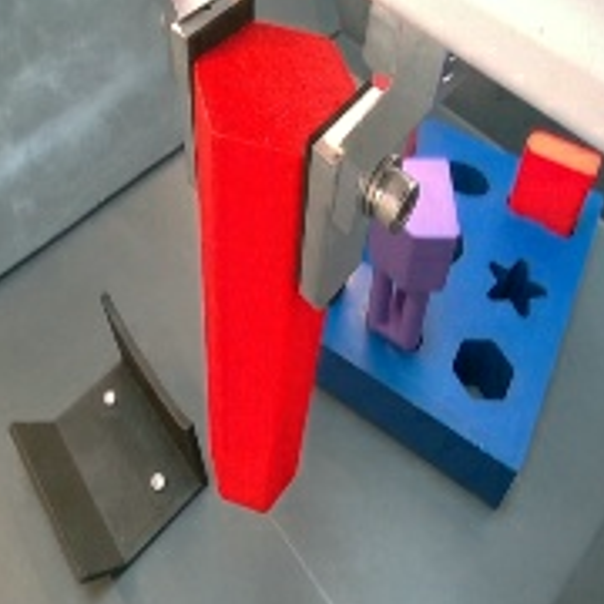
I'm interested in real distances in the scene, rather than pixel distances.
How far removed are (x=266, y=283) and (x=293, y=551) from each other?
28.7cm

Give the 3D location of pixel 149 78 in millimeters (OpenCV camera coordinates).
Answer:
(-172, -188, 576)

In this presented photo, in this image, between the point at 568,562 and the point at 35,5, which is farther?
the point at 35,5

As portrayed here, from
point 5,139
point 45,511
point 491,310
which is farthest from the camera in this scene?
point 5,139

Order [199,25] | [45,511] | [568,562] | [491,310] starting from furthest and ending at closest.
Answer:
[491,310] → [568,562] → [45,511] → [199,25]

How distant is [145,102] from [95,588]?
387mm

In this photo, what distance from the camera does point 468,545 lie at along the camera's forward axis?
15.35 inches

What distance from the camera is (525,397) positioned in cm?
39.0

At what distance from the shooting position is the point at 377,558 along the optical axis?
0.384 metres

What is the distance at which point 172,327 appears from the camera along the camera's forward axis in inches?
18.87

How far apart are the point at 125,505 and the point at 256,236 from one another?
32.0cm

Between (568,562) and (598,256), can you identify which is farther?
(598,256)

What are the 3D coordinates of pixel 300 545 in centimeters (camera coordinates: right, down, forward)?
(-0.2, 13.6, 38.8)

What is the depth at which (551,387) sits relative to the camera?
45.3 centimetres

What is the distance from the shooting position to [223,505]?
1.314 feet

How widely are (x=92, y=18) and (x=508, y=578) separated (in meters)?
0.554

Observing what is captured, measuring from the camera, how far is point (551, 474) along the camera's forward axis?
1.367ft

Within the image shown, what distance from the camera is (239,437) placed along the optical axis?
0.187 metres

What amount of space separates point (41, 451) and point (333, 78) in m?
0.361

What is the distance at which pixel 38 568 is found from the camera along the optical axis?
1.225ft

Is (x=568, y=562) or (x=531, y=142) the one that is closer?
(x=568, y=562)

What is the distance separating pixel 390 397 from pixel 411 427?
2.5cm

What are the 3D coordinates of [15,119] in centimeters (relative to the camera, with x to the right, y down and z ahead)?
(-29.5, -14.2, 51.0)
